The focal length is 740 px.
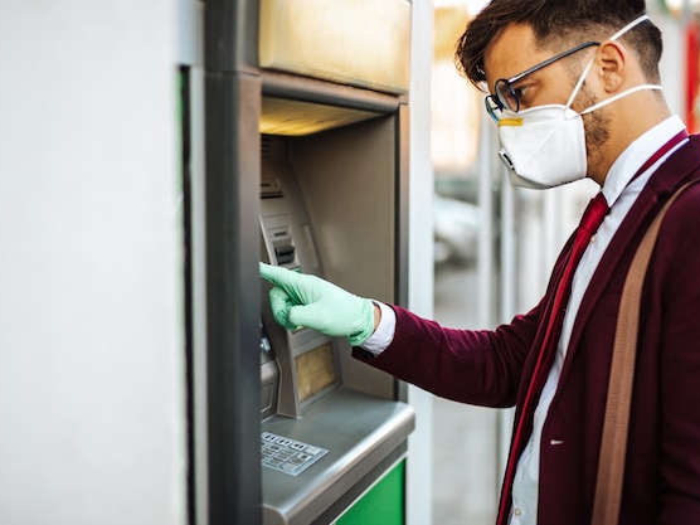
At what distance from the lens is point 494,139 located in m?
4.33

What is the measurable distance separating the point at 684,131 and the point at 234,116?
2.82ft

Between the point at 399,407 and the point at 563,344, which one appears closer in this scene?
the point at 563,344

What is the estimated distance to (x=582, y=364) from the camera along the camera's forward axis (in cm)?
135

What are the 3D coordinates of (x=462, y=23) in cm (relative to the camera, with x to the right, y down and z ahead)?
(59, -125, 387)

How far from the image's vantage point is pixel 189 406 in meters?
1.20

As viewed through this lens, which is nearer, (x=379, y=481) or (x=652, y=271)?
(x=652, y=271)

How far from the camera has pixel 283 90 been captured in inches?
49.9

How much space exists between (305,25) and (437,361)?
81 centimetres

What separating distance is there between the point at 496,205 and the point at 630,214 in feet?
10.9

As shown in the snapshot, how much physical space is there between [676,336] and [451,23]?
115 inches

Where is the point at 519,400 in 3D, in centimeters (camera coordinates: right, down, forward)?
(36, 30, 158)

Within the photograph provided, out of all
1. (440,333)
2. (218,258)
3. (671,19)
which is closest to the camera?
(218,258)

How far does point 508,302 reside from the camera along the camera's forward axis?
491 cm

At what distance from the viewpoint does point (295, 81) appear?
129cm

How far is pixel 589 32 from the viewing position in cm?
148

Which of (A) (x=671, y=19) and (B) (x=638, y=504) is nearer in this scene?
(B) (x=638, y=504)

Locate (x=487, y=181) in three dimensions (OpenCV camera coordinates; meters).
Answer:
(0.79, -0.46, 4.24)

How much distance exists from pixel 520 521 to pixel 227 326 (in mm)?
755

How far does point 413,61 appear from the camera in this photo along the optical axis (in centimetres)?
197

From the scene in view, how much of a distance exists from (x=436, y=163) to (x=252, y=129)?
3380mm

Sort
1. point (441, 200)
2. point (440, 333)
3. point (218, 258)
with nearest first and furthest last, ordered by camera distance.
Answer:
point (218, 258)
point (440, 333)
point (441, 200)

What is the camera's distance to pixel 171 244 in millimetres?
1088
